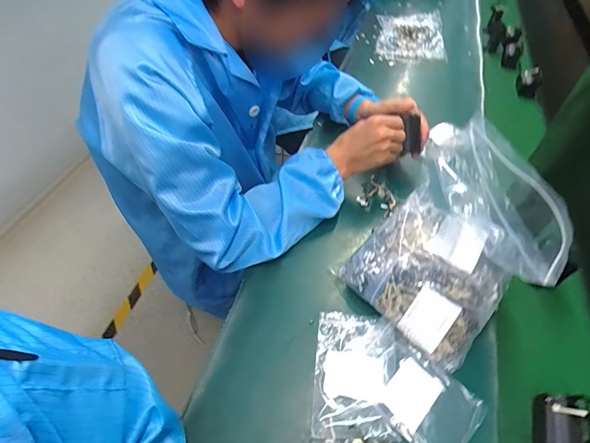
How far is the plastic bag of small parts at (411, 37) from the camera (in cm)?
107.5
